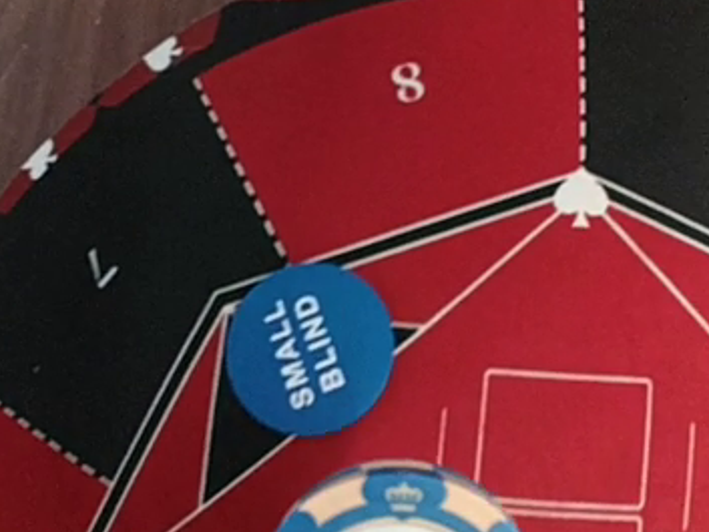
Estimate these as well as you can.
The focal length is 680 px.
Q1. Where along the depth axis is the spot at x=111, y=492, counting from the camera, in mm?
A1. The range from the camera to the spot at x=111, y=492 is 191 mm.

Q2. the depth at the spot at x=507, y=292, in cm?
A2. The distance from the camera to the spot at x=507, y=292 is 18.2 cm.

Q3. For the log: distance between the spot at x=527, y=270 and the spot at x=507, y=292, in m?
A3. The direct distance between the spot at x=527, y=270 and the spot at x=507, y=292 works out to 0.008 m.

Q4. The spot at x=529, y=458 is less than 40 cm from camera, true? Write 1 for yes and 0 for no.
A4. 1

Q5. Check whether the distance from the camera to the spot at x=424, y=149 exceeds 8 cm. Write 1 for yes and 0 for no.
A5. 1

